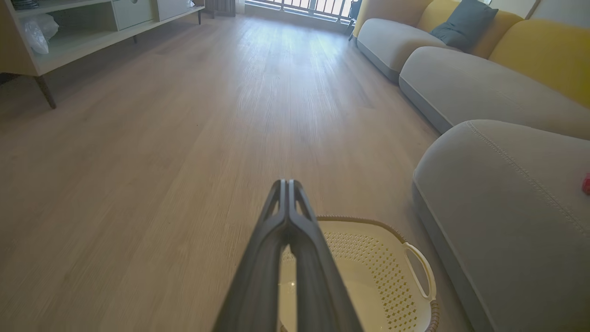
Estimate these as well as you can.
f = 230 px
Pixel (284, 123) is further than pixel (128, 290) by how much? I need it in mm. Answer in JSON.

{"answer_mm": 605}

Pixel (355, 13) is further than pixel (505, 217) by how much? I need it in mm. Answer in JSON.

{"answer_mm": 2410}

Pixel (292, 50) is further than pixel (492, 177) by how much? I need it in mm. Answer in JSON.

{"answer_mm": 1556}

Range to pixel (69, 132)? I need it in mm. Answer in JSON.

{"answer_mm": 777}

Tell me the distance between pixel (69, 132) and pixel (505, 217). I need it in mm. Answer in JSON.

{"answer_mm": 1284}

